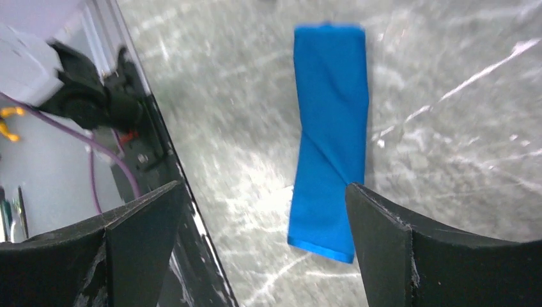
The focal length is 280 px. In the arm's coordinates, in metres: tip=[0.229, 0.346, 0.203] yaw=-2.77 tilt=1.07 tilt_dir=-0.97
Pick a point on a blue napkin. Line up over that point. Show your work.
Blue napkin: pixel (330, 62)
Spot straight below the gripper: (331, 191)
Offset right in the picture ≈ 0.003 m
Offset up in the picture ≈ 0.149 m
Picture right, in the arm's axes = (cos(yaw), sin(yaw)) = (cos(-2.77), sin(-2.77)) = (-0.932, -0.363)
Picture up, in the arm's axes = (-sin(yaw), cos(yaw)) = (0.363, -0.932)
Move = offset right × picture right + offset up × picture up = 0.003 × (-0.932, -0.363) + 0.149 × (0.363, -0.932) = (0.051, -0.140) m
New position = tip + move = (0.229, 0.346) + (0.051, -0.140) = (0.280, 0.206) m
Length of the move = √(0.051² + (-0.140)²) = 0.149 m
Lined up before the move (within 0.02 m)? 0.149 ≥ 0.02, so no
